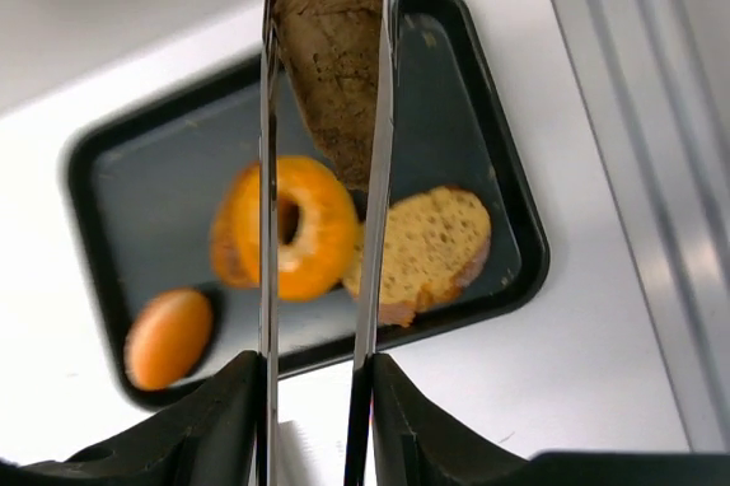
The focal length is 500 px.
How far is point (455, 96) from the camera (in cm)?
36.0
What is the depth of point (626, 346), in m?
0.337
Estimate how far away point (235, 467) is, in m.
0.108
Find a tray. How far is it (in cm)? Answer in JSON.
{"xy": [151, 174], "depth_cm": 41.7}
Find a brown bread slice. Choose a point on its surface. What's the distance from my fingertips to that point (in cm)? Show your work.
Where the fingertips would meet: at (314, 363), depth ~ 14.9 cm
Brown bread slice: at (438, 229), depth ~ 34.0 cm
Ahead = object depth - fingertip depth = 34.0 - 14.9 = 19.1 cm
Right of the fingertips ~ 7.6 cm
Down from the fingertips ~ -6.6 cm
Distance = sqrt(ahead**2 + right**2 + down**2) = sqrt(19.1**2 + 7.6**2 + (-6.6)**2) = 21.6 cm
